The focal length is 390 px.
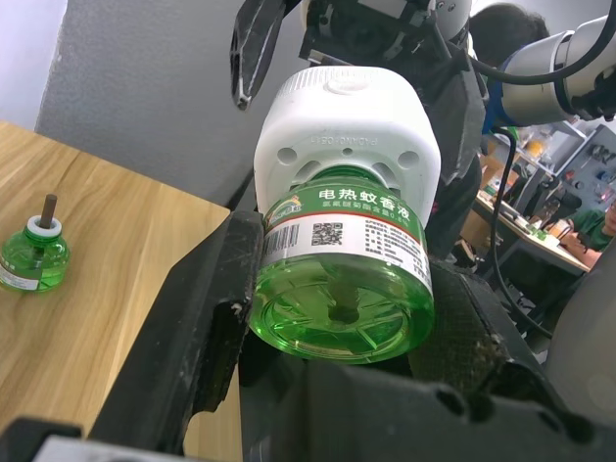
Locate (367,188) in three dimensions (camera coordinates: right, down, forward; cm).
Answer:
(1.3, -0.9, 8.6)

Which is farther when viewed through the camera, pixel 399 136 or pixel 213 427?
pixel 213 427

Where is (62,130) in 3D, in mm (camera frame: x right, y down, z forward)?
(-405, -165, 631)

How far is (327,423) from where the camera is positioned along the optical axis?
4.9 cm

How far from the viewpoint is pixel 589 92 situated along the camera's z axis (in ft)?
0.882

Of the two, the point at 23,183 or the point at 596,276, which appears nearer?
the point at 596,276

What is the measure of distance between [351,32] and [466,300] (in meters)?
0.133

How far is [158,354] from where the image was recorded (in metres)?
0.065

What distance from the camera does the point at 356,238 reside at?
7.3 centimetres

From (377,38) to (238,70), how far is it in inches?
3.02

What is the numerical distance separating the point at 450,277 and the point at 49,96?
70.9 cm

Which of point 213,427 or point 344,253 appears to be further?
point 213,427

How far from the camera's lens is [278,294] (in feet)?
0.256

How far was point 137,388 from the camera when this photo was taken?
6.2 cm

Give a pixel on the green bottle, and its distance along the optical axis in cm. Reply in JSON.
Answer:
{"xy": [342, 280], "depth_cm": 7.2}

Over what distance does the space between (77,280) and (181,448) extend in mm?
332

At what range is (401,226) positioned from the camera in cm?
8.0

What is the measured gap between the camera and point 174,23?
24.30 inches
